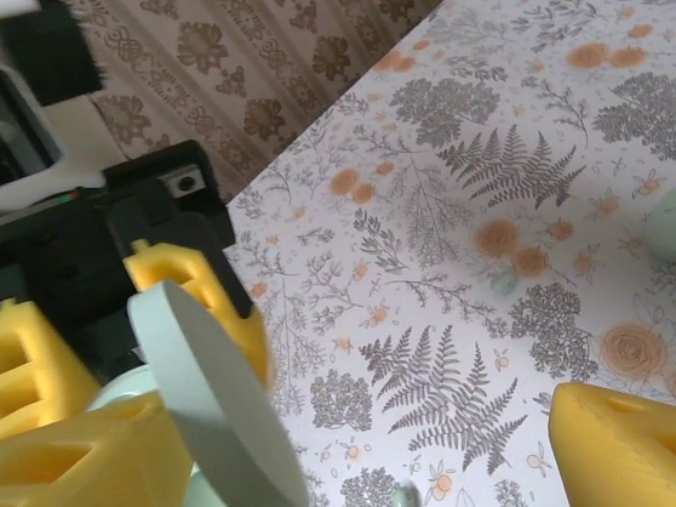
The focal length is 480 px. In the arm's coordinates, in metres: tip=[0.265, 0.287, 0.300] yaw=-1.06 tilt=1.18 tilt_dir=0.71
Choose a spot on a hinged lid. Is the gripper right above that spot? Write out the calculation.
Hinged lid: at (206, 411)
Spot straight below the gripper: below the picture
Gap right in the picture ≈ -0.018 m
Gap up in the picture ≈ -0.006 m (as if seen from straight overhead; perspective puts the point's pixel above the landing spot)
Picture right, in the arm's axes = (cos(yaw), sin(yaw)) = (cos(-1.06), sin(-1.06)) = (0.489, -0.872)
Picture up, in the arm's axes = (-sin(yaw), cos(yaw)) = (0.872, 0.489)
Move = gap right × picture right + gap up × picture up = -0.018 × (0.489, -0.872) + (-0.006) × (0.872, 0.489) = (-0.014, 0.013) m
Target = tip + move = (0.265, 0.287) + (-0.014, 0.013) = (0.251, 0.300) m
Distance to move = √((-0.014)² + 0.013²) = 0.019 m
Lined up (within 0.02 m)? 0.019 < 0.02, so yes
